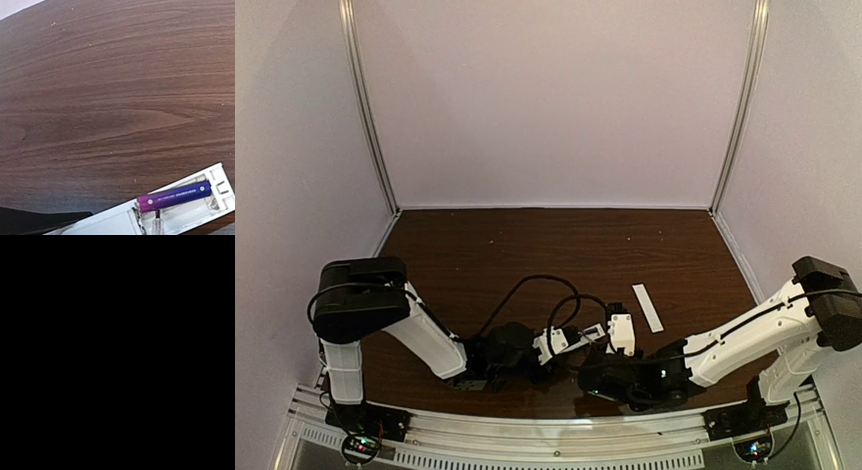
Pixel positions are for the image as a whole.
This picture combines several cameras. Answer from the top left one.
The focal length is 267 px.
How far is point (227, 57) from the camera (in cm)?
24.3
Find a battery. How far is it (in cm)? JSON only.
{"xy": [175, 197], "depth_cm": 14.6}
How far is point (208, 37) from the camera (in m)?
0.269
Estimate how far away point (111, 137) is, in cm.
22.8
